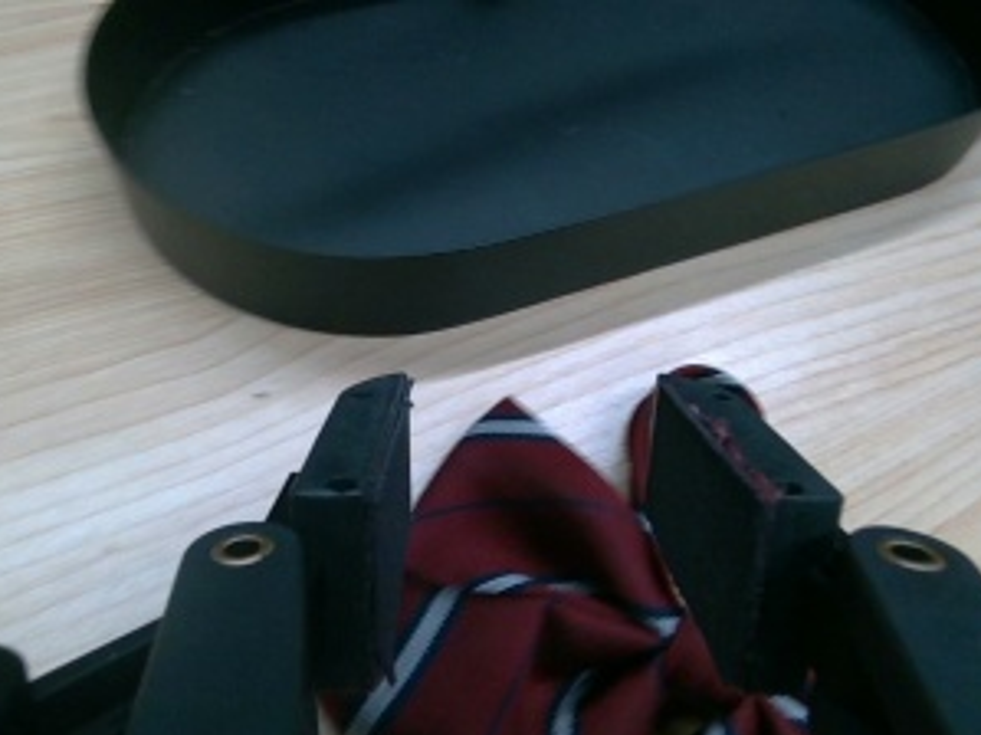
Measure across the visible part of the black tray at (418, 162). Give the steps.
Physical size ≈ 24.8 cm
Edges: (119, 167), (949, 167)
Apparent size = 949 - 119 = 830 px
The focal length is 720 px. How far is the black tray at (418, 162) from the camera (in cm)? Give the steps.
Distance = focal length · physical size / apparent size = 720 · 24.8 / 830 = 21.5 cm
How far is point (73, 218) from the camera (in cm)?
19.7
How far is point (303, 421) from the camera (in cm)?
16.9
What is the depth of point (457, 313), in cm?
18.0
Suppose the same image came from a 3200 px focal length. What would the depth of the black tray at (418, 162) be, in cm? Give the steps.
Distance = focal length · physical size / apparent size = 3200 · 24.8 / 830 = 95.6 cm
